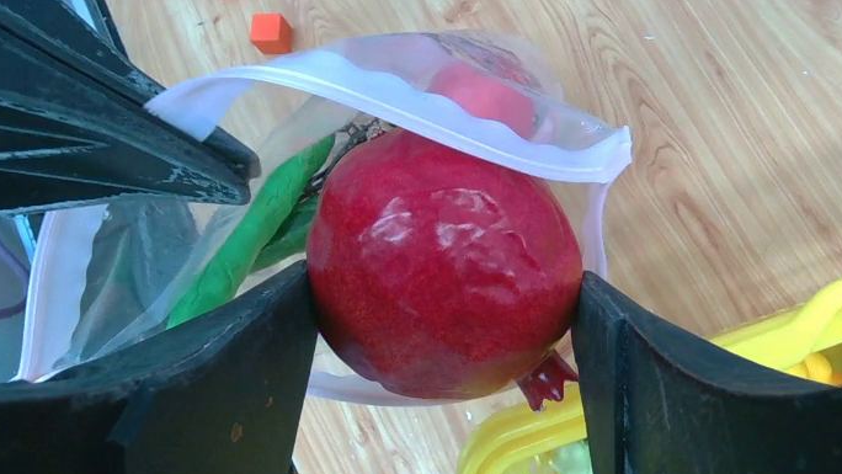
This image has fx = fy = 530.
What about the bag @ <364, 76>, within 7.4 cm of the jaw tips?
=> yes
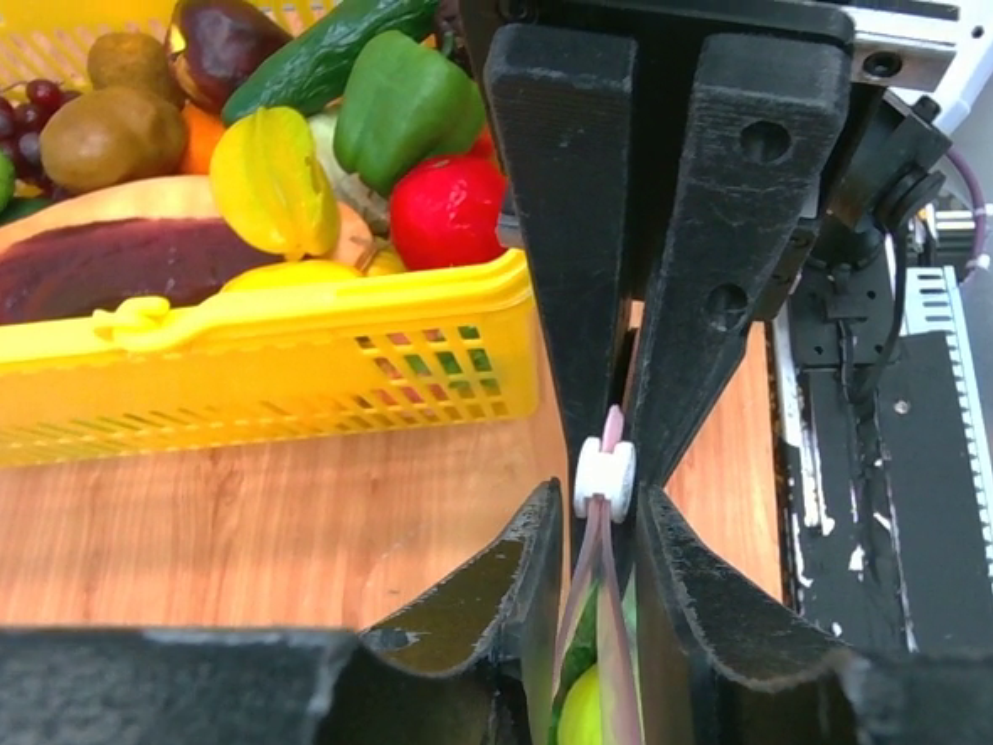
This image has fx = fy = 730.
What about the red fruit @ <446, 200>, within 48 cm of the jaw tips?
=> yes
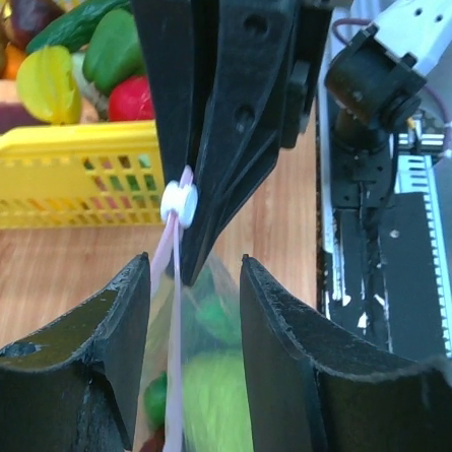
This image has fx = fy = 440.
What about the red fruit @ <129, 107>, within 20 cm of the jaw tips?
=> no
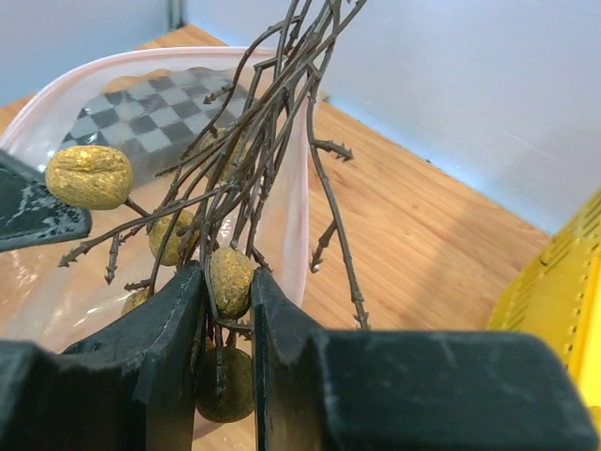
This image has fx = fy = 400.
What about the yellow basket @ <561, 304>, within 20 cm of the jaw tips?
=> no
